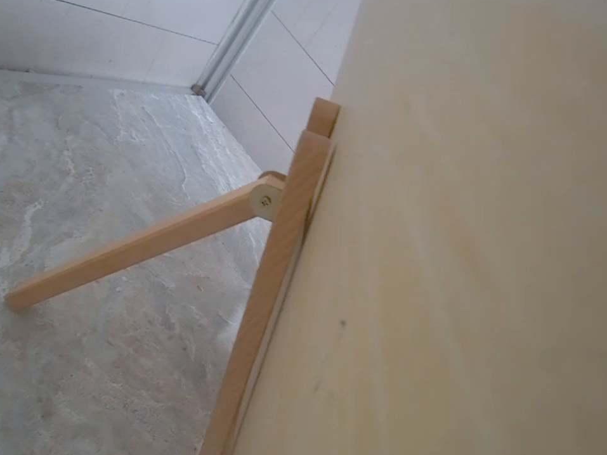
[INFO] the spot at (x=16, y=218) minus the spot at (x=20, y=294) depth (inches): 2.2
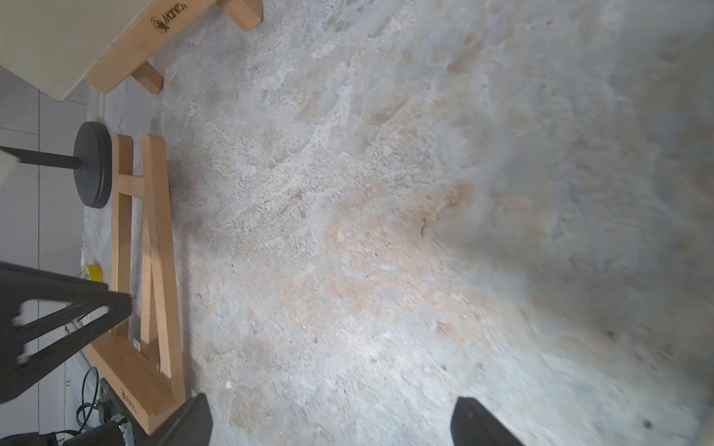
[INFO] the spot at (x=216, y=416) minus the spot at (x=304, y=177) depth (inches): 2.3
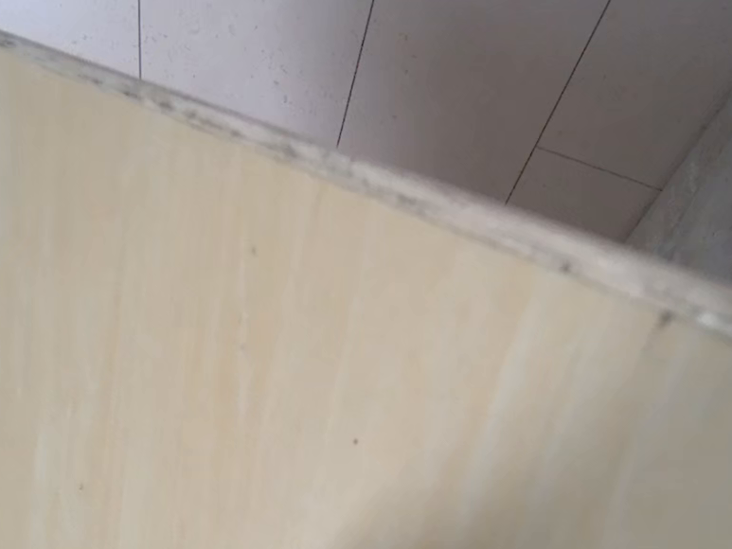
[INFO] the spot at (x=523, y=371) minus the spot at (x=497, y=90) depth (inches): -13.6
